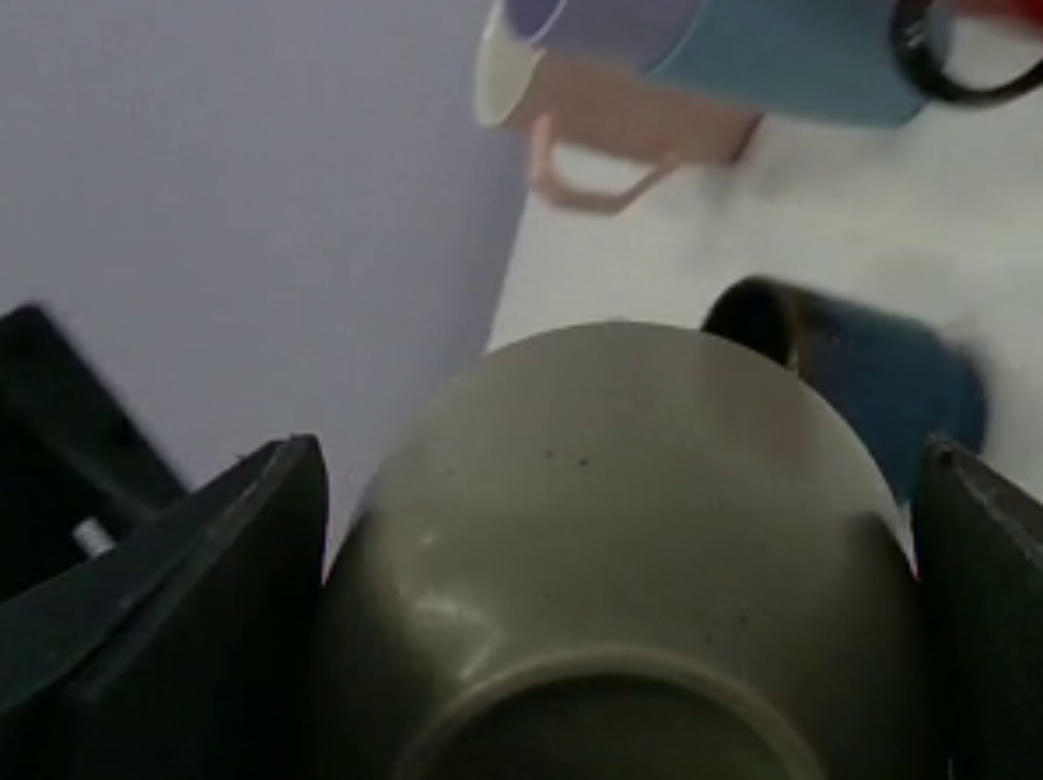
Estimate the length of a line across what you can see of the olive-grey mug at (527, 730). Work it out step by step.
Real size: about 5.5 cm
Edges: (301, 768), (926, 664)
Size in pixels = sqrt((926 - 301)^2 + (768 - 664)^2) = 634 px
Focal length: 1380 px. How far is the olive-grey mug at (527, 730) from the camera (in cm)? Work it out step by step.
Distance from the camera = focal length * real size / size in pixels = 1380 * 5.5 / 634 = 12.0 cm
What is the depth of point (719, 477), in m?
0.13
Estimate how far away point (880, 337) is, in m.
0.42
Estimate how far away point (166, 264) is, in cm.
80.7
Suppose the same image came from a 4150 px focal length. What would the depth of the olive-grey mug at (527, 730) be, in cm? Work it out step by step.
Distance from the camera = focal length * real size / size in pixels = 4150 * 5.5 / 634 = 36.0 cm
